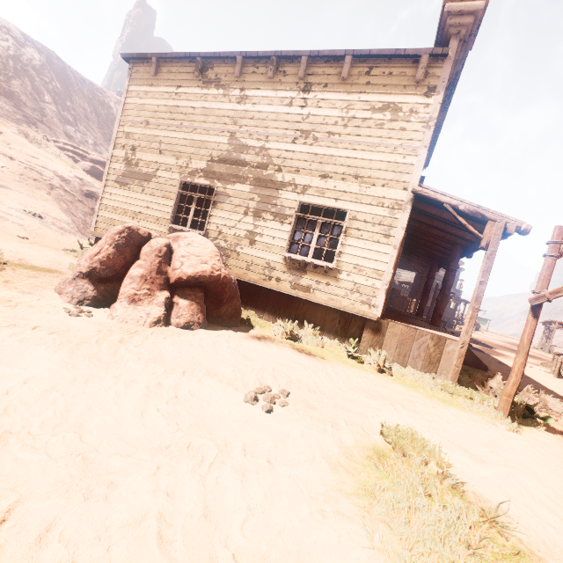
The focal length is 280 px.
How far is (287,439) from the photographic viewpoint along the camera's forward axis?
8.69ft

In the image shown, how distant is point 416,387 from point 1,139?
2980 centimetres

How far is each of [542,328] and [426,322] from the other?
262 feet

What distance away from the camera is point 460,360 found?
235 inches

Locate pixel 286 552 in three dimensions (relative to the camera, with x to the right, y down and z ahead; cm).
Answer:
(3, 152, 158)

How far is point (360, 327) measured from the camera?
693cm

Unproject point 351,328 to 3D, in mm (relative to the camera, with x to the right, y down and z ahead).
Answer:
(1738, 1170, 6996)

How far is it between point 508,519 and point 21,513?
136 inches

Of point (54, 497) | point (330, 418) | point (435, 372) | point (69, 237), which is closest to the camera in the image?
point (54, 497)

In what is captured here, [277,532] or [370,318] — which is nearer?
[277,532]

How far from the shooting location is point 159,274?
17.5ft

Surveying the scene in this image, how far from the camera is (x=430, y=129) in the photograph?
6473 mm

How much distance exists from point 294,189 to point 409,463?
6.47m

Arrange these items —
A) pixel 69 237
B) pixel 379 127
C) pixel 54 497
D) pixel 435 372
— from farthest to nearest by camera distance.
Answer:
pixel 69 237, pixel 379 127, pixel 435 372, pixel 54 497

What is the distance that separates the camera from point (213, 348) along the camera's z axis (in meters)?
4.50

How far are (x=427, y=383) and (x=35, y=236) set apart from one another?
49.5 feet

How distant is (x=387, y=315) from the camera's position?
25.1ft

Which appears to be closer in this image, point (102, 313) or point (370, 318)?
point (102, 313)

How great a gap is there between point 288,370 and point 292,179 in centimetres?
522

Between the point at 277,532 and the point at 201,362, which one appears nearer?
the point at 277,532

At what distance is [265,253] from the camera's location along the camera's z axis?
7754 millimetres

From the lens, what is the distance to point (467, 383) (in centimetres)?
638

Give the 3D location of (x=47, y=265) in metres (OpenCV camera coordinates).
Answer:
(-6.16, -0.43, 7.39)
